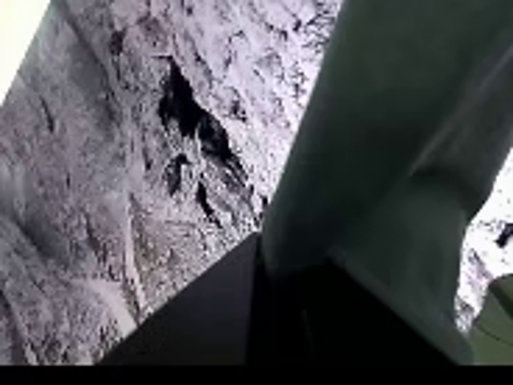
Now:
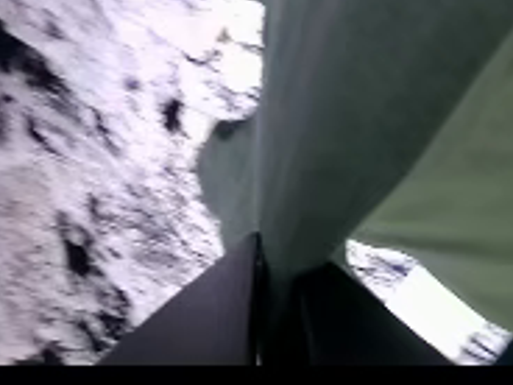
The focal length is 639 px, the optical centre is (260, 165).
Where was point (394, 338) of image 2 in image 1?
on the gripper
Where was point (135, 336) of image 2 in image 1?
on the gripper
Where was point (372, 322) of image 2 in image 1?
on the gripper
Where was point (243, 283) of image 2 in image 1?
on the gripper
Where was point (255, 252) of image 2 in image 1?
on the gripper
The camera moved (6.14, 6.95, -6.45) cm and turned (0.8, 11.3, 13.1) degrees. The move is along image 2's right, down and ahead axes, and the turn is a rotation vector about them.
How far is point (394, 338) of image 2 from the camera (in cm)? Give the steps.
Same point in image 1: it moves with the camera, so can't triangulate
Estimated depth ~ 10.2 cm
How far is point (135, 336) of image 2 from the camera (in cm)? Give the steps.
Same point in image 1: it moves with the camera, so can't triangulate
Estimated depth ~ 11.4 cm
